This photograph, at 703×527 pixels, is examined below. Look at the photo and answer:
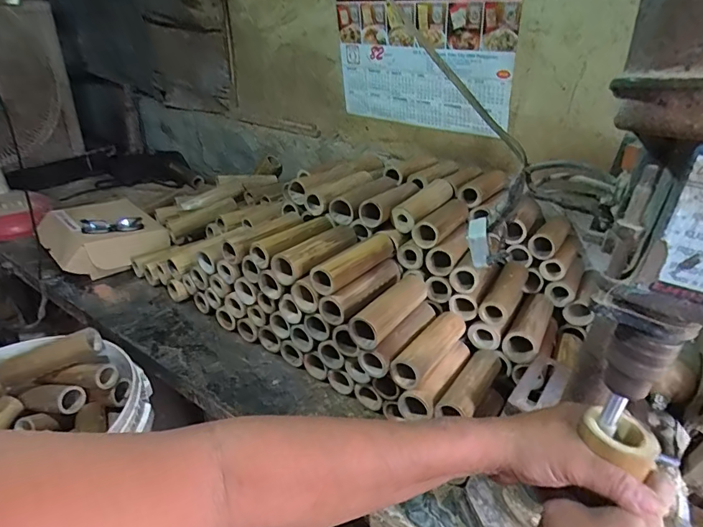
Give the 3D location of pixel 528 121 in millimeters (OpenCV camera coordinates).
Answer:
(375, -301, 905)

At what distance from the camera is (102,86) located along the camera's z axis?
5.917 feet

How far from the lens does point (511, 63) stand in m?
0.869

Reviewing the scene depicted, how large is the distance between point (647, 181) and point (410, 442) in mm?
261

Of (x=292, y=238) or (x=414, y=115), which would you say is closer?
(x=292, y=238)

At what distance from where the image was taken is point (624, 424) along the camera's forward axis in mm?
358

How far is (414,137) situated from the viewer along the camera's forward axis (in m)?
1.135

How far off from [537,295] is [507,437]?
1.829 feet

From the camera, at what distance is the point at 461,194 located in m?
0.908

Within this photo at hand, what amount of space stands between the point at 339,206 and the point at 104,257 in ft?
1.958

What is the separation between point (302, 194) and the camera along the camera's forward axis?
0.915m

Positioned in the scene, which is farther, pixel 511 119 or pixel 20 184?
pixel 20 184

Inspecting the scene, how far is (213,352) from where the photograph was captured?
2.764ft

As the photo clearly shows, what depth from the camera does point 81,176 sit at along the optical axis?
1.484m

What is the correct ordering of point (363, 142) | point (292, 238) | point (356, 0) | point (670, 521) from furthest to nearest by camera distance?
point (363, 142), point (356, 0), point (292, 238), point (670, 521)

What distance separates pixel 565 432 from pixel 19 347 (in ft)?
3.147

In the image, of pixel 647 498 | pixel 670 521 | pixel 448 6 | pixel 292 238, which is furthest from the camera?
pixel 448 6

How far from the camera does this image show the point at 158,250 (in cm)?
106.6

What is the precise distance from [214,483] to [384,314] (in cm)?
38.3

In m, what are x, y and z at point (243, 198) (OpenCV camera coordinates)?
(-0.317, -0.191, 1.256)

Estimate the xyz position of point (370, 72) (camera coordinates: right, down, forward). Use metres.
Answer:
(0.049, -0.495, 1.105)

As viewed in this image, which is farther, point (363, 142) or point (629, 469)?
point (363, 142)

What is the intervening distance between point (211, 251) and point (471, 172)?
602mm
